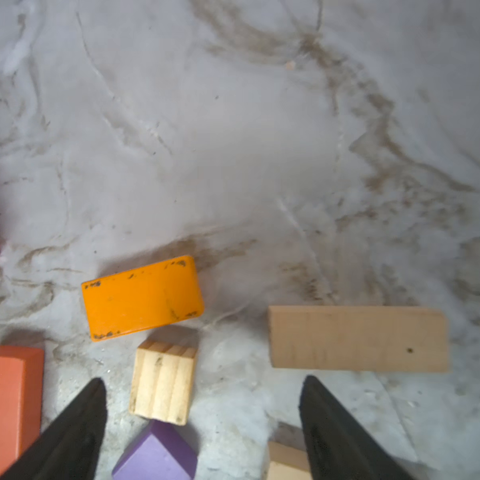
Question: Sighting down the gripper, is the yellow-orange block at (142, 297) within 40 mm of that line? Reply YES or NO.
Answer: YES

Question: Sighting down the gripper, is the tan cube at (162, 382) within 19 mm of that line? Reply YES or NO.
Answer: NO

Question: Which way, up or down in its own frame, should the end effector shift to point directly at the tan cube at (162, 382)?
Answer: The gripper should go down.

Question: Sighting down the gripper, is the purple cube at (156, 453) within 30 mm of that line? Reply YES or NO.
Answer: NO

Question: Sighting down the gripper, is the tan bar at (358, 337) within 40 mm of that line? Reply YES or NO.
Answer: NO

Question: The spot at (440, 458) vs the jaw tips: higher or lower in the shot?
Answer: The spot at (440, 458) is lower in the shot.

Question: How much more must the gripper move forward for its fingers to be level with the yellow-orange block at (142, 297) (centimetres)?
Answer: 5 cm in the pointing direction.

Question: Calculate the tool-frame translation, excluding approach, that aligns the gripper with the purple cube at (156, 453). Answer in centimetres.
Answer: Shift 2 cm left and 6 cm down.

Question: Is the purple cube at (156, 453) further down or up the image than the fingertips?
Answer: In the image, the purple cube at (156, 453) appears further down.

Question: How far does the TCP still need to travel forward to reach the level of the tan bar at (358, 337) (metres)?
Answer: Approx. 0.03 m.

